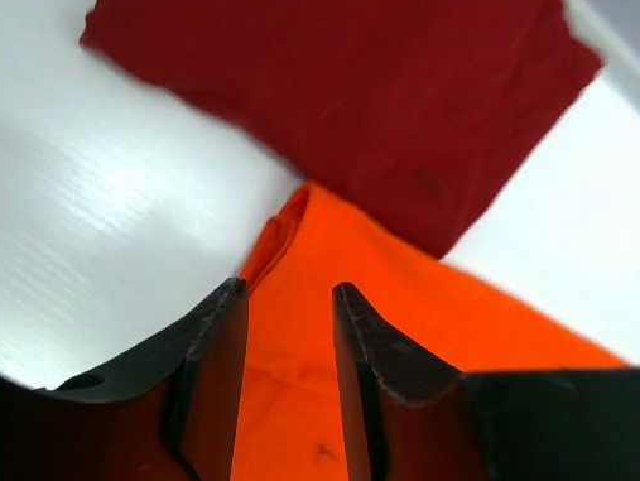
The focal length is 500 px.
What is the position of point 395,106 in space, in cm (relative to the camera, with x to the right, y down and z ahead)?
(4.3, -7.6, 28.2)

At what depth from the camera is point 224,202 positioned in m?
0.275

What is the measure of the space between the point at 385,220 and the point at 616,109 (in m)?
0.217

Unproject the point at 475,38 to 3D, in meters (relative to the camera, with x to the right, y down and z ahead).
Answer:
(0.092, -0.120, 0.291)

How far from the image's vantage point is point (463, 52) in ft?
0.954

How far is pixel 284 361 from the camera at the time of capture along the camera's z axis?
28.4cm

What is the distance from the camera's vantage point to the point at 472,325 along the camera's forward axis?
12.63 inches

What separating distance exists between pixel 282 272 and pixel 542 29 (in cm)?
22.9

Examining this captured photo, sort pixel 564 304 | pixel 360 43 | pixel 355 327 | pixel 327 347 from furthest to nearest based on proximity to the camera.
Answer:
1. pixel 564 304
2. pixel 327 347
3. pixel 360 43
4. pixel 355 327

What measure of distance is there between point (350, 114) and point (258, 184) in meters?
0.065

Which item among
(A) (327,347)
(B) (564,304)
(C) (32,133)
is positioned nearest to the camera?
(C) (32,133)

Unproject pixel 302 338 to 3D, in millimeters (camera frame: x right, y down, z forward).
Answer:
(-10, 57, 288)

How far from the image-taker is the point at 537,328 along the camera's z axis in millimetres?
337

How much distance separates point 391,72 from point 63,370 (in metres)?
0.238

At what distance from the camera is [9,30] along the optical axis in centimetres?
24.0

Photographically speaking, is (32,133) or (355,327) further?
(32,133)

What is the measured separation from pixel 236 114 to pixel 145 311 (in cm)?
11.6

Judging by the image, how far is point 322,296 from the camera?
11.39 inches

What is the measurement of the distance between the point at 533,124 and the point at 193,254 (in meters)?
0.236

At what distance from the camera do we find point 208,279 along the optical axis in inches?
10.74

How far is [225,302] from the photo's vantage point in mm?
123

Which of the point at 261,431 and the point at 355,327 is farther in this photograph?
the point at 261,431
